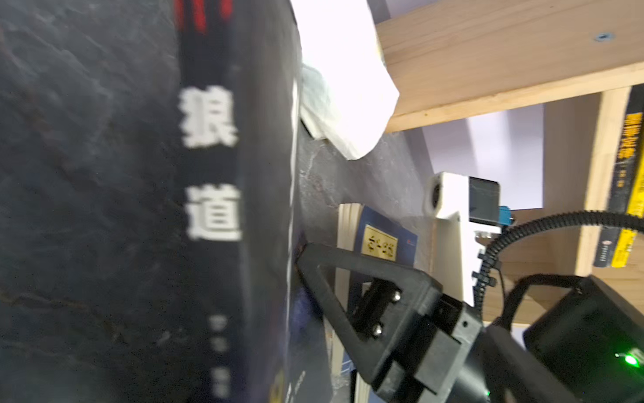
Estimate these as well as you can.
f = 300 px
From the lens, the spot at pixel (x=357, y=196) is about 0.311 m away.
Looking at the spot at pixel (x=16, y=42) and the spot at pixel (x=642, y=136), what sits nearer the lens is the spot at pixel (x=16, y=42).
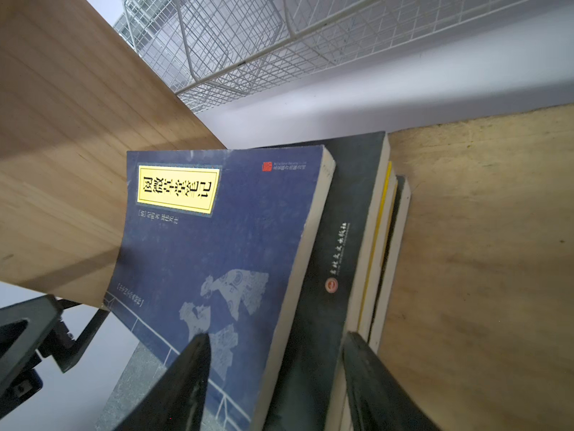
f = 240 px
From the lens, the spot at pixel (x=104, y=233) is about 0.204 m away.
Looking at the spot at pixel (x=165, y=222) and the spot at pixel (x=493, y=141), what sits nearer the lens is the spot at pixel (x=493, y=141).
